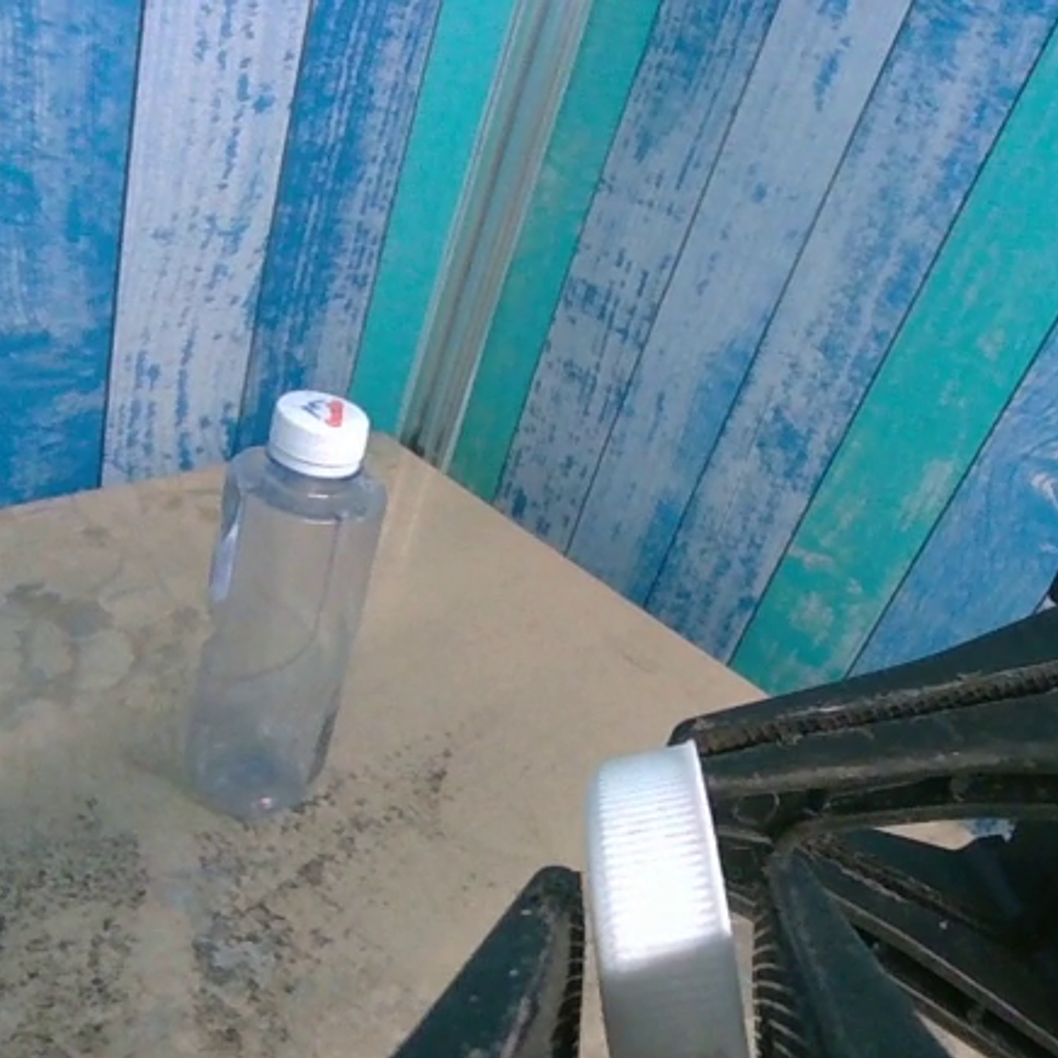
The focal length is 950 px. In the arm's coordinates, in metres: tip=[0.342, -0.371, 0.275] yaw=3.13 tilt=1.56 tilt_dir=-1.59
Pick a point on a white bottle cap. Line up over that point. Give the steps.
White bottle cap: at (670, 988)
Spot straight below the gripper: (668, 912)
Error right in the picture: about -0.001 m
Error up in the picture: about -0.012 m
Picture right, in the arm's axes = (cos(yaw), sin(yaw)) = (cos(3.13), sin(3.13)) = (-1.000, 0.012)
Picture up, in the arm's axes = (-sin(yaw), cos(yaw)) = (-0.012, -1.000)
Move = error right * picture right + error up * picture up = -0.001 * (-1.000, 0.012) + (-0.012) * (-0.012, -1.000) = (0.001, 0.012) m
New position = tip + move = (0.342, -0.371) + (0.001, 0.012) = (0.343, -0.359) m
Length of the move = sqrt(0.001^2 + 0.012^2) = 0.012 m
Lined up before the move (within 0.02 m)? 0.012 < 0.02, so yes
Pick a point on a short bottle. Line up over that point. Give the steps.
Short bottle: at (299, 503)
Spot straight below the gripper: (668, 912)
Error right in the picture: about -0.099 m
Error up in the picture: about 0.235 m
Picture right, in the arm's axes = (cos(yaw), sin(yaw)) = (cos(3.13), sin(3.13)) = (-1.000, 0.012)
Picture up, in the arm's axes = (-sin(yaw), cos(yaw)) = (-0.012, -1.000)
Move = error right * picture right + error up * picture up = -0.099 * (-1.000, 0.012) + 0.235 * (-0.012, -1.000) = (0.096, -0.236) m
New position = tip + move = (0.342, -0.371) + (0.096, -0.236) = (0.438, -0.607) m
Length of the move = sqrt(0.096^2 + (-0.236)^2) = 0.255 m
Lined up before the move (within 0.02 m)? 0.255 >= 0.02, so no
